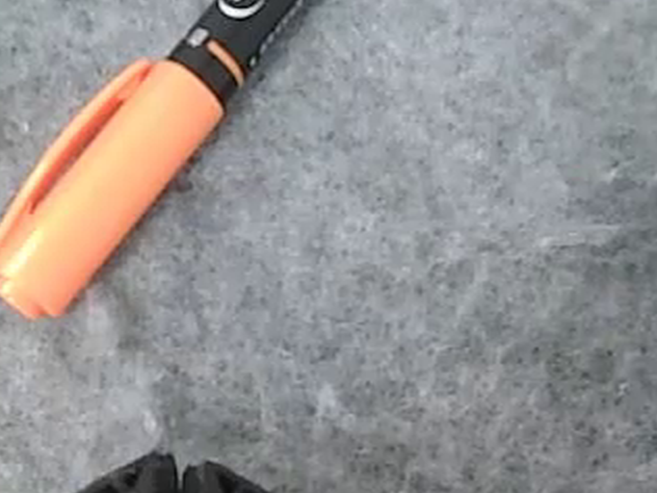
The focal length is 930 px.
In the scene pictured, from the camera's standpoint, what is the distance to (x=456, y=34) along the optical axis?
0.504 feet

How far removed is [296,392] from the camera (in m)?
0.138

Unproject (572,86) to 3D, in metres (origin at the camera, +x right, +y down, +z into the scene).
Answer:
(0.038, -0.025, 0.154)

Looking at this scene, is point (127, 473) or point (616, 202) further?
point (616, 202)

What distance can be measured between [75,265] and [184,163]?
0.081 feet

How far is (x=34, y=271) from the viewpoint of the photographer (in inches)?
4.98

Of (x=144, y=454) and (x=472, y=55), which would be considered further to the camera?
(x=472, y=55)

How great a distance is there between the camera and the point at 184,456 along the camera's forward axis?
0.134 meters

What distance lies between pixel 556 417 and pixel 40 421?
77 mm

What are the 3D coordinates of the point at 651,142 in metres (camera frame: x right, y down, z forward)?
(0.050, -0.016, 0.154)

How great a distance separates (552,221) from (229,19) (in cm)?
5.8

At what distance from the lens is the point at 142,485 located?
0.115 metres

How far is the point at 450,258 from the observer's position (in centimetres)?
14.5

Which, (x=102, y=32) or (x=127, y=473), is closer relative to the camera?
(x=127, y=473)

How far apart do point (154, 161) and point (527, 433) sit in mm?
68

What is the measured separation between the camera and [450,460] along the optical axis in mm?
138

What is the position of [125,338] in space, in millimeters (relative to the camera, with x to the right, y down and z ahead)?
(-30, 13, 136)

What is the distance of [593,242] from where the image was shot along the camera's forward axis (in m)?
0.149

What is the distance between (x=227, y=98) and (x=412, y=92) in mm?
30

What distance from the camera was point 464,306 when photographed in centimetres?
14.4
